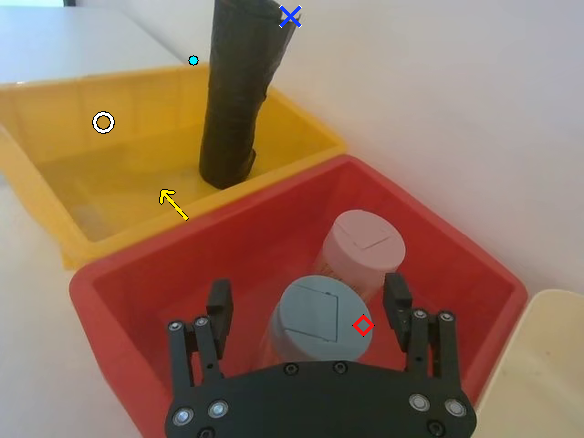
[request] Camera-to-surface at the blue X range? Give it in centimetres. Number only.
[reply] 36
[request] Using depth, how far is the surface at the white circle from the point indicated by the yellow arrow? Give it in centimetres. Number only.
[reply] 8
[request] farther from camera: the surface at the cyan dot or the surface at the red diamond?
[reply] surface at the cyan dot
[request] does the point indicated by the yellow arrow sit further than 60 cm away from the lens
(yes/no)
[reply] no
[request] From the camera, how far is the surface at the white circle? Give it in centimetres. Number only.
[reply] 32
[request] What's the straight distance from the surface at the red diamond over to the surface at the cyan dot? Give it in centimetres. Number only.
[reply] 46
